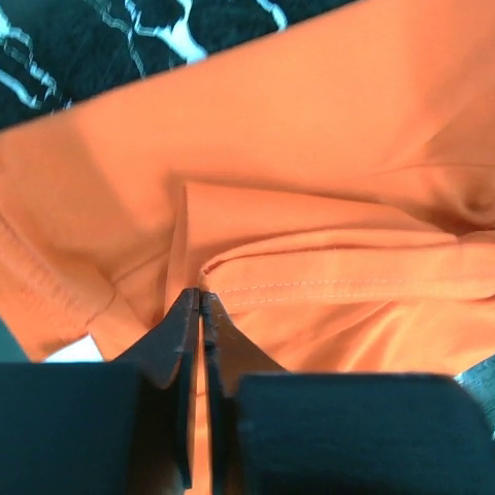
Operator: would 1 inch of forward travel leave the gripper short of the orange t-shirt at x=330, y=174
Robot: Yes.
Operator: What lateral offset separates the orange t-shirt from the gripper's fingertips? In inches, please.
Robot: 2.3 right
